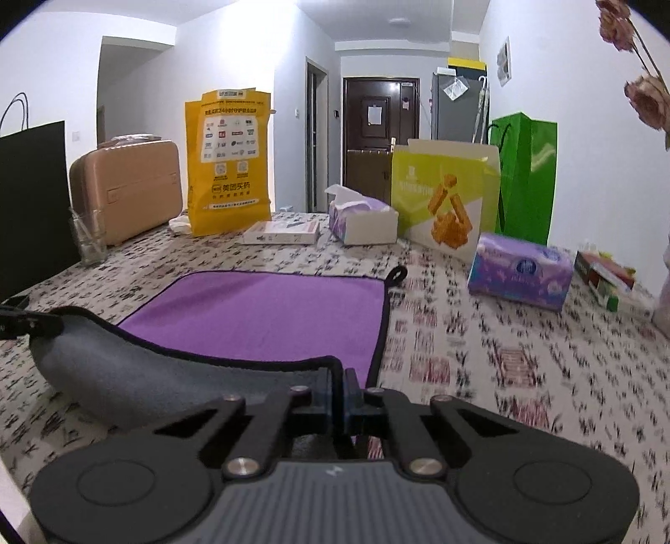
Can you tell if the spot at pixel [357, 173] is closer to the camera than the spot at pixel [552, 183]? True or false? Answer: False.
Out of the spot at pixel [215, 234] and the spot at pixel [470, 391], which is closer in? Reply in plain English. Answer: The spot at pixel [470, 391].
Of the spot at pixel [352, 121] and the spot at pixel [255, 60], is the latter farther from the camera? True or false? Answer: False.
